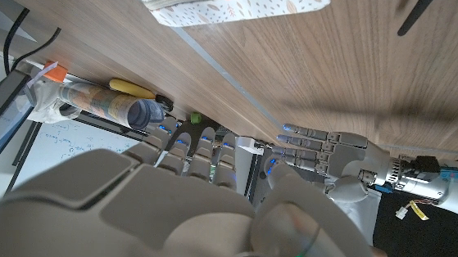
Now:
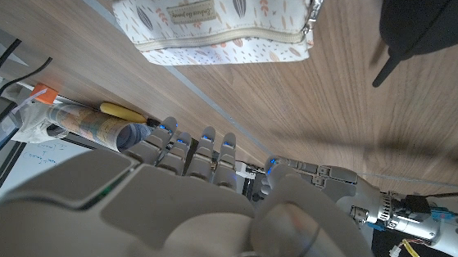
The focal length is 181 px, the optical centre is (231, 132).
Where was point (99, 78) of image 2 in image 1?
[108, 49]
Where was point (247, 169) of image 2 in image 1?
[255, 145]
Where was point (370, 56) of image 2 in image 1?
[397, 1]
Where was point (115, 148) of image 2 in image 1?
[126, 124]
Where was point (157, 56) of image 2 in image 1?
[167, 15]
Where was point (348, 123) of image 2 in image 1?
[365, 86]
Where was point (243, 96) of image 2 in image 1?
[255, 60]
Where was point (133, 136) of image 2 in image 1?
[143, 112]
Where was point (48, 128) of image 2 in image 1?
[61, 108]
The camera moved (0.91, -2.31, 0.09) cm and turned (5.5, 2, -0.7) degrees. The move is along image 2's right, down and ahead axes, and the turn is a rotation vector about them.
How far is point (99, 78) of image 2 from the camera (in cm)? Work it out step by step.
In image 1: (108, 49)
Lens distortion: small, but non-square pixels can throw off triangulation
Estimated depth ≈ 39.8 cm
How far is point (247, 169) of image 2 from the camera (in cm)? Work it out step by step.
In image 1: (255, 145)
Lens distortion: small
Corrected for the turn = (255, 145) rotated by (-5.5, -2, 0.7) degrees = (249, 163)
Parallax in y = 163 - 169 = -6 px, too small to triangulate
Estimated depth ≈ 81.0 cm
